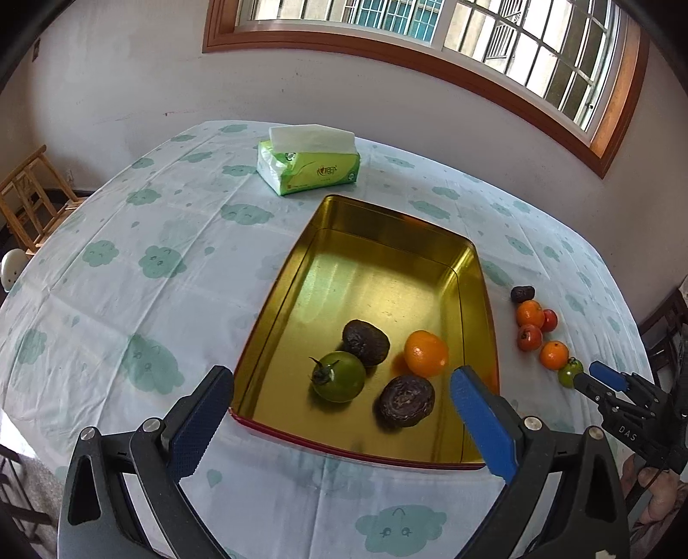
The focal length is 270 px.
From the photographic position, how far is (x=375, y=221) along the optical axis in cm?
28.6

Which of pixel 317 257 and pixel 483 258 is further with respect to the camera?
pixel 483 258

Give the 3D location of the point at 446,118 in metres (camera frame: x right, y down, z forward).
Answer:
(0.325, -0.539, 0.647)

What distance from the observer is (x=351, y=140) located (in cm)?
34.9

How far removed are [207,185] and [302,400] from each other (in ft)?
1.093

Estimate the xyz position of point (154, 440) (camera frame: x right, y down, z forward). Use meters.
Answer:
(-0.055, 0.043, 0.054)

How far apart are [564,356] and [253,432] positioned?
324 mm

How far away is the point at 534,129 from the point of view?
57.8 cm

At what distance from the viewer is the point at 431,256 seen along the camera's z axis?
29.5 centimetres

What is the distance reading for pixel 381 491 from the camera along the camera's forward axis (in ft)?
0.481

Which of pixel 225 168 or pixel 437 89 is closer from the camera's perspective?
pixel 225 168

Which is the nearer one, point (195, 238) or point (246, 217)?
point (195, 238)

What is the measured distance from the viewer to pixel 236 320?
0.696ft

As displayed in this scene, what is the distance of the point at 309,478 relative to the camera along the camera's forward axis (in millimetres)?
146

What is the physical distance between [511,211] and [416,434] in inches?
21.64

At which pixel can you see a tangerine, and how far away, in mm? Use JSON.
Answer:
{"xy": [426, 352], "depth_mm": 194}

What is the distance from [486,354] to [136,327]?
1.001 ft

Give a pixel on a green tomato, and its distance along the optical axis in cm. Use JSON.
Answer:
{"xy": [338, 376], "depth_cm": 16.6}

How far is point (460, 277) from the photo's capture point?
28.0 cm
